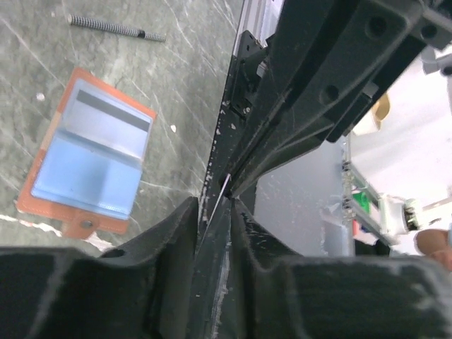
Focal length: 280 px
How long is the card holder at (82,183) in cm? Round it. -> 17 centimetres
